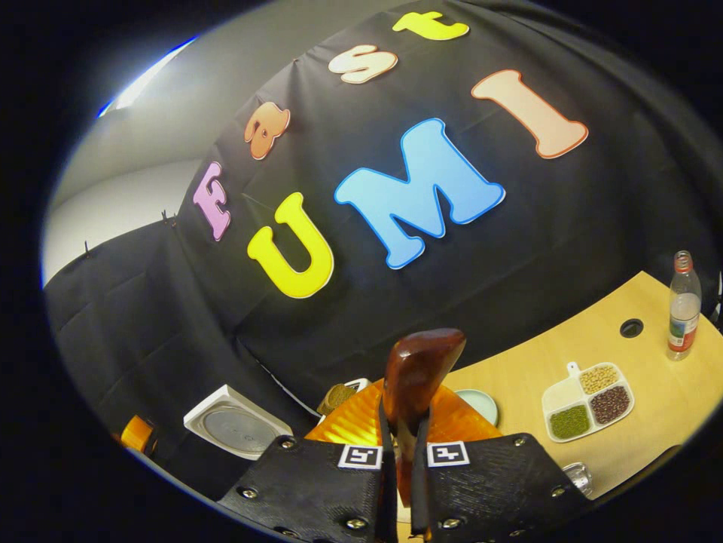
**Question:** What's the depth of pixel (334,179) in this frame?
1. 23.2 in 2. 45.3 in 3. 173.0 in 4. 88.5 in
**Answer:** 1.

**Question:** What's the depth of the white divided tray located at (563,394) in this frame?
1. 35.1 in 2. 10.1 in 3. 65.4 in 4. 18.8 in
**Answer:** 2.

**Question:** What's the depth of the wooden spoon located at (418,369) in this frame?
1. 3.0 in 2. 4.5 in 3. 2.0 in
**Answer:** 1.

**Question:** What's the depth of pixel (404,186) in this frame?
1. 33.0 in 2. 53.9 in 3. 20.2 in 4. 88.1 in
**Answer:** 3.

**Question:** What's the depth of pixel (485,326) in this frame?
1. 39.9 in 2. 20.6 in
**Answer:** 2.

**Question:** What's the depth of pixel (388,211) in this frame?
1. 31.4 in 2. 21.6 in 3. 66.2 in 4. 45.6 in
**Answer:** 2.

